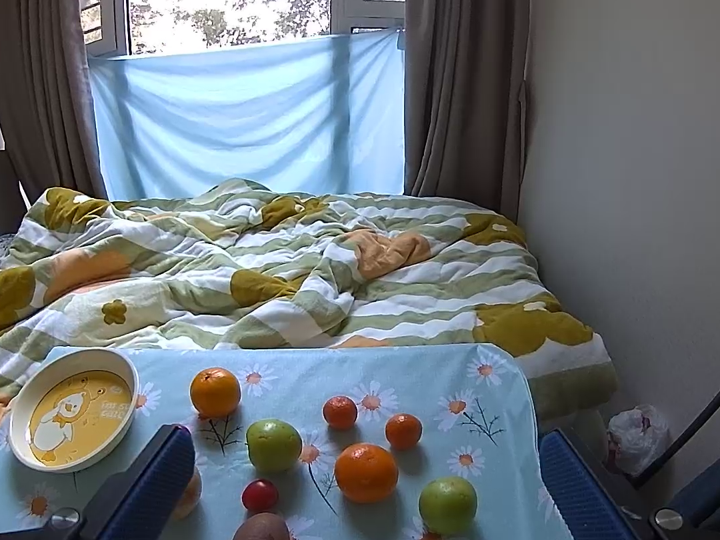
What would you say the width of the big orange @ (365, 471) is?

5.8 centimetres

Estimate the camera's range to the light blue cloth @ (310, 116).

147.8 centimetres

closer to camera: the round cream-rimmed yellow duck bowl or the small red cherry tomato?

the small red cherry tomato

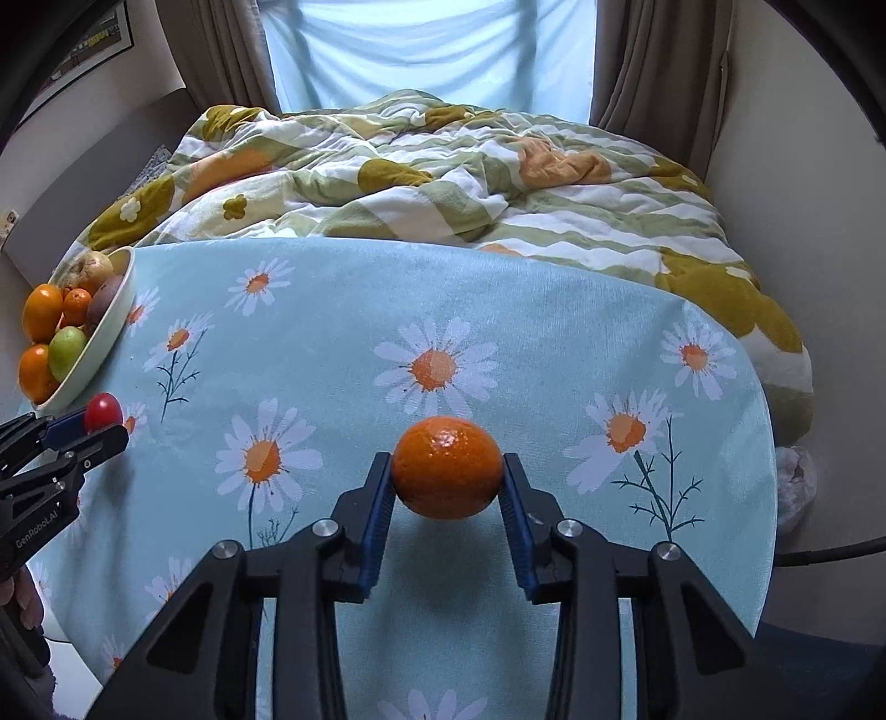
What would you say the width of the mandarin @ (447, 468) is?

3.7 centimetres

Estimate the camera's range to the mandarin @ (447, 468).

10.3 centimetres

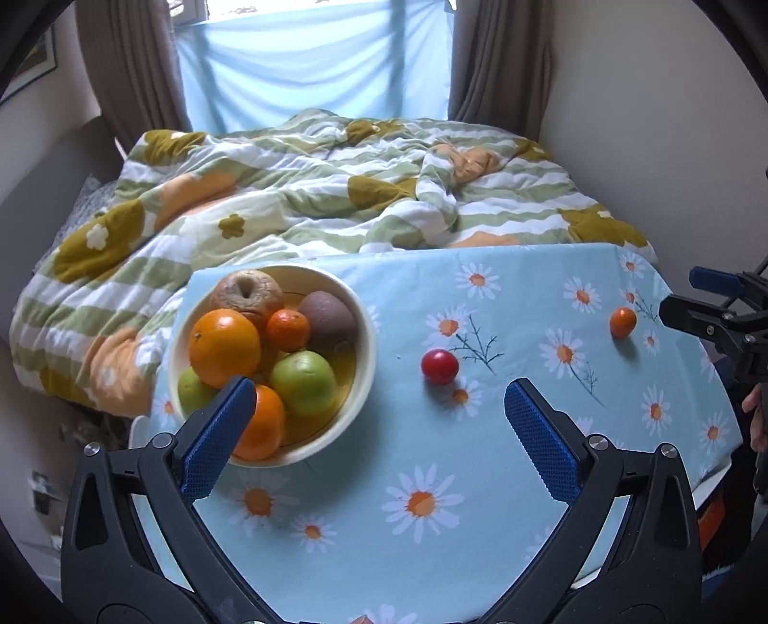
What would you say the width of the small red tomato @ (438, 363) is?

3.3 centimetres

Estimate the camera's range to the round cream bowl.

29.8 centimetres

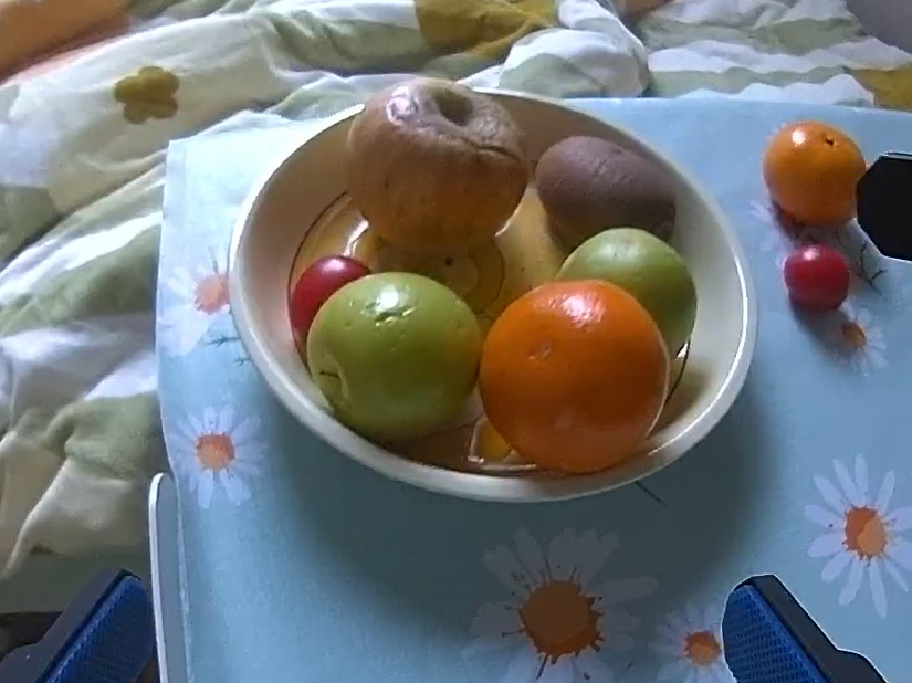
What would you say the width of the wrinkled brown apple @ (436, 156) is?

6.8 centimetres

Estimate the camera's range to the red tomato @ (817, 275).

27.3 centimetres

